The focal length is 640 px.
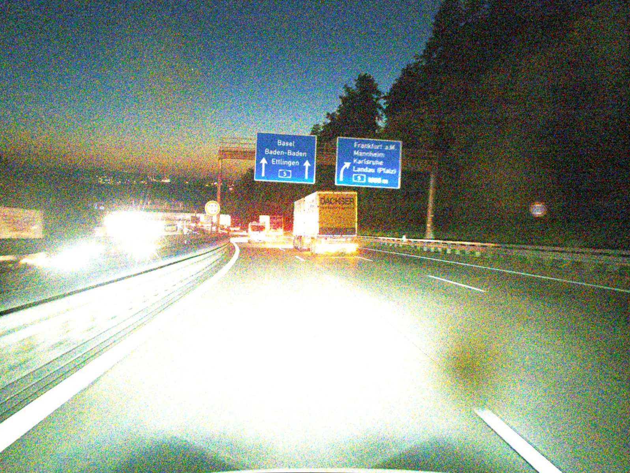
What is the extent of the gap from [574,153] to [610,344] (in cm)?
3310

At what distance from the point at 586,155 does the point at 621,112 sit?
9.02 ft

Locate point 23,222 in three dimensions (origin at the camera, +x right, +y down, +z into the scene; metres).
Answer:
(-16.85, -0.79, 36.46)

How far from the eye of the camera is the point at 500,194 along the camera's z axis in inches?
1716

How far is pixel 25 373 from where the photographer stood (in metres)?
6.84

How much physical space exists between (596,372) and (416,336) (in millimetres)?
2877

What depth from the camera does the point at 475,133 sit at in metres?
64.6

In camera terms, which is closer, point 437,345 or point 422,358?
point 422,358

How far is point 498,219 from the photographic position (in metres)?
43.6

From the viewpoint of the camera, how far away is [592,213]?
34567 millimetres

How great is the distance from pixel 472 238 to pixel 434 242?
4846 mm

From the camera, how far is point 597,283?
19.1m

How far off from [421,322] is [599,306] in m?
4.88

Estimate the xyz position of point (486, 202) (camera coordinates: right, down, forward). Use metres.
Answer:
(11.90, -2.27, 44.31)

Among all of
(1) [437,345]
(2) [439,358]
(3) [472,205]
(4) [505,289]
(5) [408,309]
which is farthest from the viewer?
(3) [472,205]

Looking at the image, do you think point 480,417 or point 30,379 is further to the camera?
point 30,379

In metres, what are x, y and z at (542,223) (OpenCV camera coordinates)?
(13.15, -0.71, 37.01)

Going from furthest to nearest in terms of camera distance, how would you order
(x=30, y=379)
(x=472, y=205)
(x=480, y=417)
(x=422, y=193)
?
(x=422, y=193), (x=472, y=205), (x=30, y=379), (x=480, y=417)

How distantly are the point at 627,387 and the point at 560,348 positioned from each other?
83.0 inches

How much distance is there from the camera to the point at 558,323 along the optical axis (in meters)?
11.0

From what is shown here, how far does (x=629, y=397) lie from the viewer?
606cm

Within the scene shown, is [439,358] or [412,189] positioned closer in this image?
[439,358]

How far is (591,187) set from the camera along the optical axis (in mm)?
35757
